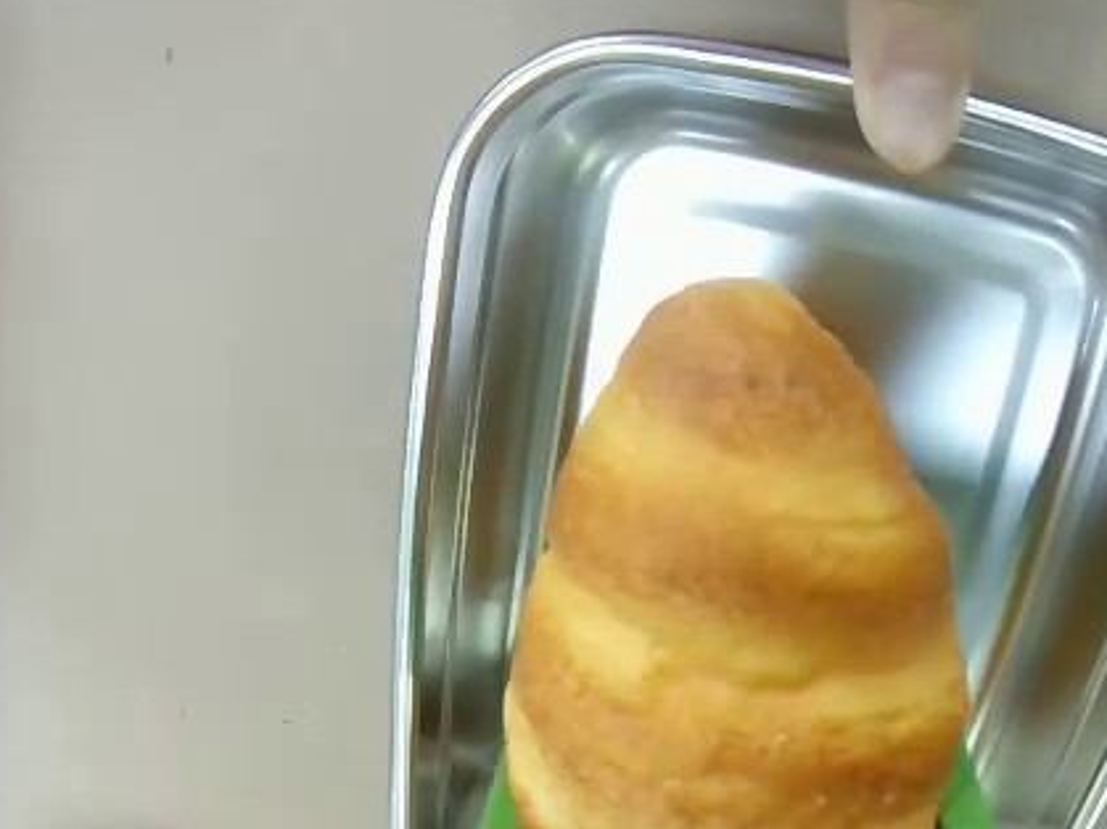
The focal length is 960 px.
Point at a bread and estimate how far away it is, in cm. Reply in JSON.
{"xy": [730, 653], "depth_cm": 9.6}
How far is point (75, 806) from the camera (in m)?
0.28
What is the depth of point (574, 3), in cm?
16.7
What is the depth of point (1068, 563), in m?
0.18
